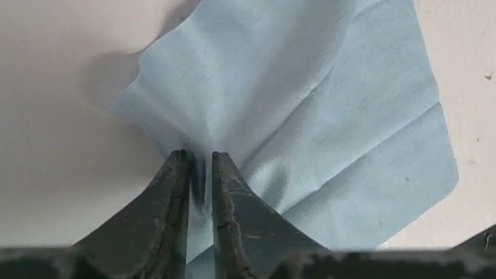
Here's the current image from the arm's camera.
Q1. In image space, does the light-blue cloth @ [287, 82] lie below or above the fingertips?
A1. Above

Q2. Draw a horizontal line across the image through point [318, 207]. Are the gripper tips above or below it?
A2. Above

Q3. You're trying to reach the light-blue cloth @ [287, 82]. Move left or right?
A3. Right

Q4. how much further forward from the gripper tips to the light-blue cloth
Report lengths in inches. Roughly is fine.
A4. ~1 inch

